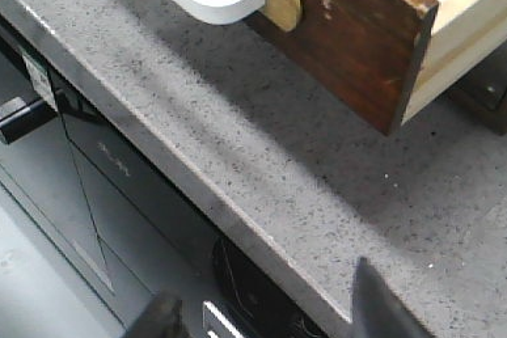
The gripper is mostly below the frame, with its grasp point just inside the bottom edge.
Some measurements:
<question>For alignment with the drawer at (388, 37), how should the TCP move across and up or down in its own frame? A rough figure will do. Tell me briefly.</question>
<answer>Move 4 cm to the right and 3 cm up.</answer>
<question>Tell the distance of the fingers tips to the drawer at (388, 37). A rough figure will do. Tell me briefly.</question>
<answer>The fingertips are 16 cm from the drawer at (388, 37).</answer>
